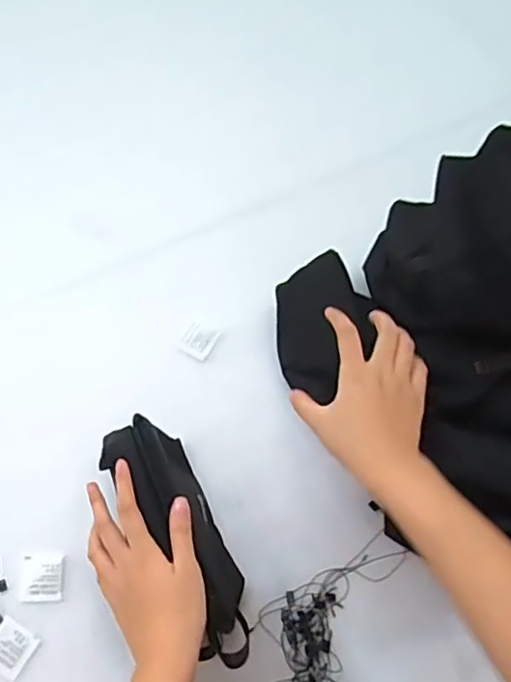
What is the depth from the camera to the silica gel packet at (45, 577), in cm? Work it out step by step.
Edge pixels: (42, 552), (42, 602)
Real span across the view ≈ 4.7 cm
Apparent span = 602 − 552 = 50 px
Focal length ≈ 600 px
Distance from the camera = focal length × real span ÷ apparent span = 600 × 4.7 ÷ 50 = 56.4 cm
